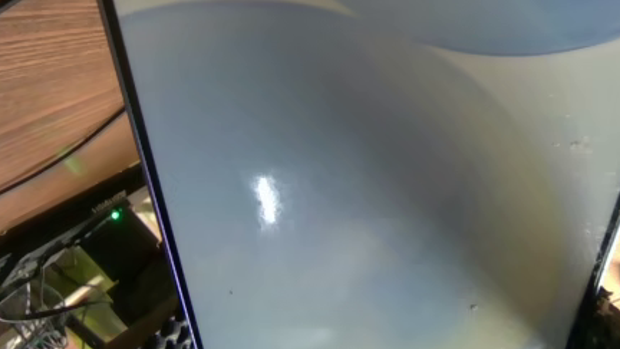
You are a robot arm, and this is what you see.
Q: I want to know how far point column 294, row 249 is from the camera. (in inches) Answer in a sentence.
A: Point column 294, row 249 has a depth from the camera of 3.2 in.
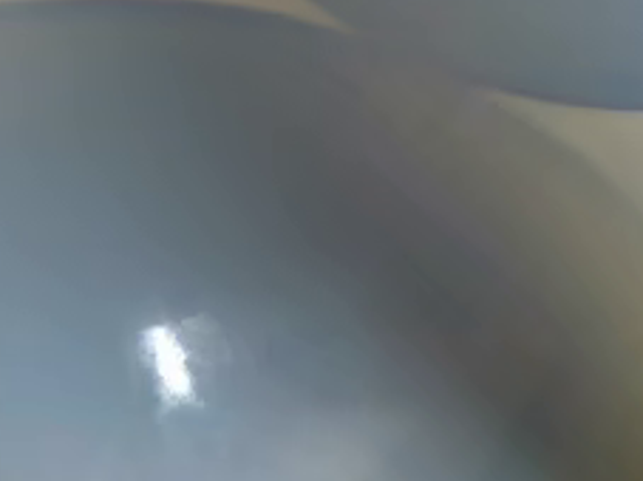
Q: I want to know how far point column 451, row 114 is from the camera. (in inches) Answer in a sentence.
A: Point column 451, row 114 has a depth from the camera of 2.4 in.
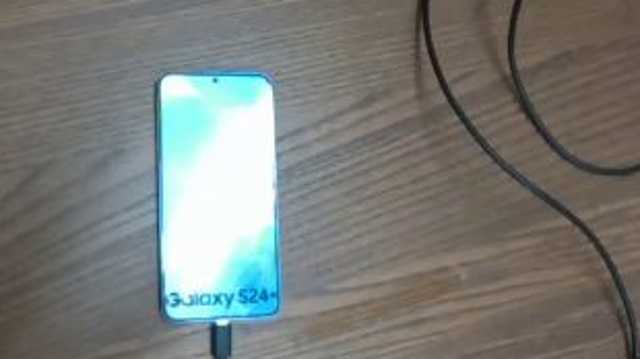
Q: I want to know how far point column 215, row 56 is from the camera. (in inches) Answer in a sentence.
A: Point column 215, row 56 has a depth from the camera of 17.5 in.
